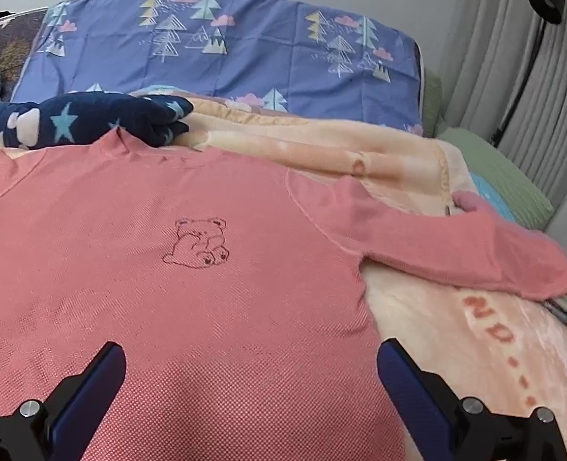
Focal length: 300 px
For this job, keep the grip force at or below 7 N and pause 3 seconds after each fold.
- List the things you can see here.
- shirt, blanket, star-patterned fabric item, blue tree-print fabric, green cushion, curtain, gripper fingers
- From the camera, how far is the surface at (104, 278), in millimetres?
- 176 mm
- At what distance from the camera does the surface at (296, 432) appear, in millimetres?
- 122 mm
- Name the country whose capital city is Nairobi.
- Nairobi is the capital of Kenya.
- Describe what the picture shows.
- A pink long-sleeved top with a small bear outline on it lies spread over a pale peach blanket, with patterned bedding behind it and gripper fingers at the lower edges.
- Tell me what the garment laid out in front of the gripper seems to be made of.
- It seems to be made of soft, textured knit fabric.
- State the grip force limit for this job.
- The grip force limit is 7 N.
